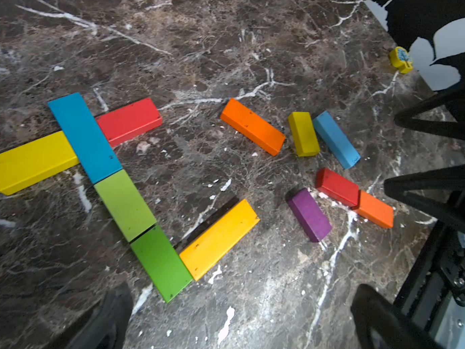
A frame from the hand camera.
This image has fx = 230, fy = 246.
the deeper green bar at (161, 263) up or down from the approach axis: down
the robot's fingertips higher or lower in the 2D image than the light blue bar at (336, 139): lower
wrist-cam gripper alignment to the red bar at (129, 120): left 0.11 meters and up 0.02 meters
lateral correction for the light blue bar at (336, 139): right
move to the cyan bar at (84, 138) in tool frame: left 0.15 meters, up 0.01 meters and forward 0.15 meters
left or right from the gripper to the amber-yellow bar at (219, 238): left
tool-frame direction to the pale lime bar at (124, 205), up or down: down
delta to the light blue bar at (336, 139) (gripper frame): right 0.15 meters, down 0.03 meters and forward 0.26 meters
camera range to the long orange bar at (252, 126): 0.30 meters
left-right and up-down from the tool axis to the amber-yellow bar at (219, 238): left 0.02 meters and down 0.08 meters
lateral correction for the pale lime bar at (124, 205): left
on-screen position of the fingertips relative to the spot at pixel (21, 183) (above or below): below
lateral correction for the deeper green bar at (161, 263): left
